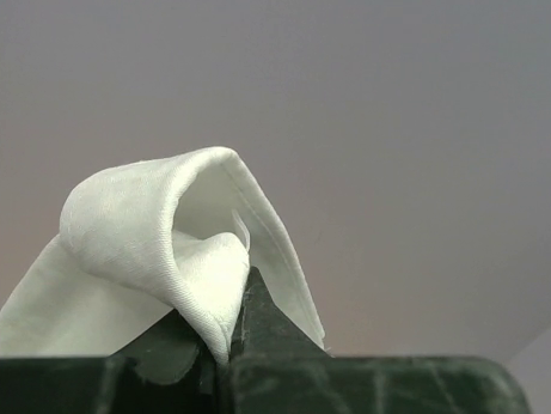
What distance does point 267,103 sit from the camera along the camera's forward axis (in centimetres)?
55.1

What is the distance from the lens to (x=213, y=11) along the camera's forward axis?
19.04 inches

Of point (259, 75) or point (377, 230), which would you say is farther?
point (377, 230)

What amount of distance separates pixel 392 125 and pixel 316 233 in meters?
0.19

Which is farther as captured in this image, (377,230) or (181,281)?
(377,230)

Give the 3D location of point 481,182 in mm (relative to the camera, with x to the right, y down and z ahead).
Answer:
(286, -34, 664)

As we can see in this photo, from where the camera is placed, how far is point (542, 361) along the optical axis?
88.4 centimetres

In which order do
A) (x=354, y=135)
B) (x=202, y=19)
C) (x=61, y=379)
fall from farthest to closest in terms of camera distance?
1. (x=354, y=135)
2. (x=202, y=19)
3. (x=61, y=379)

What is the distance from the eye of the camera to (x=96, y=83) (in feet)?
1.67

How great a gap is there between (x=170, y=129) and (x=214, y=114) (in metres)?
0.06

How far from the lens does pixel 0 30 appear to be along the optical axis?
465 mm

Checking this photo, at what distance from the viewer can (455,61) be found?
55.2cm

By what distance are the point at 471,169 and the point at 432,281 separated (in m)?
0.21

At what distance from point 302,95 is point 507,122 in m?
0.27

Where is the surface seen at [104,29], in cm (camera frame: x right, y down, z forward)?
(-17.7, -18.3, 47.8)

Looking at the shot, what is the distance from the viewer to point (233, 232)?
147mm

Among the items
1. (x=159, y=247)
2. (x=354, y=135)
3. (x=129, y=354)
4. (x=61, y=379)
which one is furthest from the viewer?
(x=354, y=135)

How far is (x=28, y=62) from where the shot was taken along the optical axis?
487 mm

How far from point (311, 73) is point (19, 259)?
0.48 meters

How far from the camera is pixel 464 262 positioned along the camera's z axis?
75.8 centimetres

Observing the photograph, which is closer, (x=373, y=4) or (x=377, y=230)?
(x=373, y=4)

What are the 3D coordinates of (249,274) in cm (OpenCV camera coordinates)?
(-0.7, 1.9, 12.9)

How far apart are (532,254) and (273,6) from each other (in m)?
0.58
